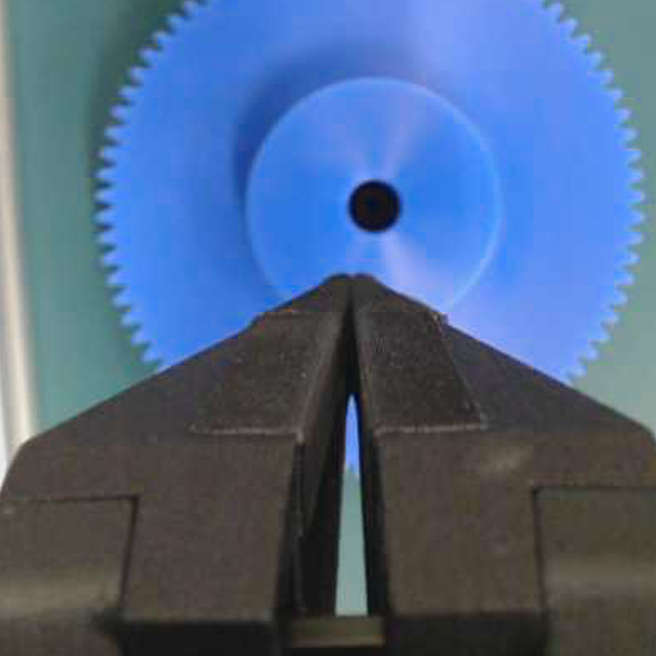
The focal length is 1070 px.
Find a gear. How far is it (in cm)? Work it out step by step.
Pixel: (376, 108)
Endpoints: (111, 143), (636, 157)
Size in the image = sqrt((636 - 111)^2 + (157 - 143)^2) = 525 px
Physical size: about 12.0 cm
Depth = focal length * physical size / size in the image = 1070 * 12.0 / 525 = 24.5 cm
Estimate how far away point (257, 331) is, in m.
0.131
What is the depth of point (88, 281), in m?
0.255
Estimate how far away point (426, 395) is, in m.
0.108
